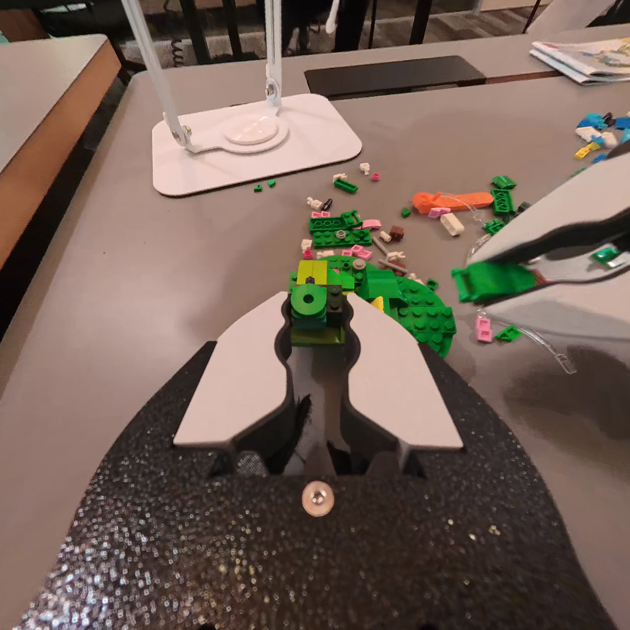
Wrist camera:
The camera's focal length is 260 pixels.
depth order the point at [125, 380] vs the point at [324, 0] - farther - The point at [324, 0]
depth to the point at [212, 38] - 269.1 cm
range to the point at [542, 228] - 10.2 cm
